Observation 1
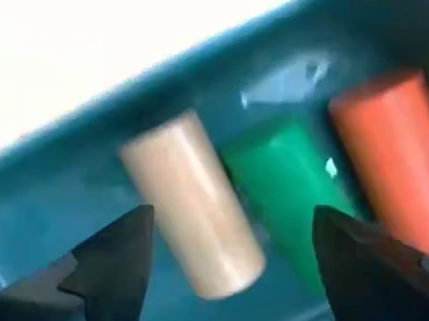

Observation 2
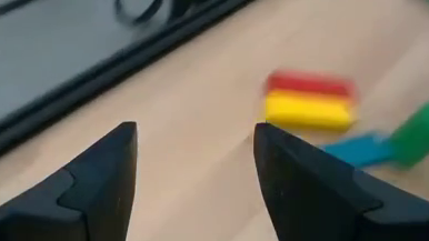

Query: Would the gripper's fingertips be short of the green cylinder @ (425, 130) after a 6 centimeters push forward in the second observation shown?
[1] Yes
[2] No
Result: [1]
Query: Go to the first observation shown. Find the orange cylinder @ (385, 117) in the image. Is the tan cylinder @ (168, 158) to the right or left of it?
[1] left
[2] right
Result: [1]
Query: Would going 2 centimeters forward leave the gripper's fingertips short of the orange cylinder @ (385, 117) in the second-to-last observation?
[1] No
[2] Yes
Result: [2]
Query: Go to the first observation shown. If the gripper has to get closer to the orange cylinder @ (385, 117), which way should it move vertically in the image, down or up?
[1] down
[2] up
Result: [2]
